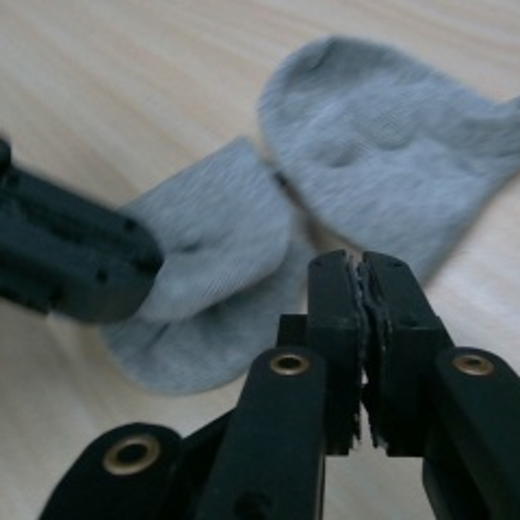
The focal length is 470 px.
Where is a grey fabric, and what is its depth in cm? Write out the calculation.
Position in the image: (395, 148)
Endpoints: (272, 79), (491, 192)
Size in pixels = sqrt((491 - 272)^2 + (192 - 79)^2) = 246 px
Actual size: about 9.2 cm
Depth = focal length * actual size / size in pixels = 470 * 9.2 / 246 = 17.6 cm
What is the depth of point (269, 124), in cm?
18.0
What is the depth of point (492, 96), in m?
0.188
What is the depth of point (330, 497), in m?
0.126
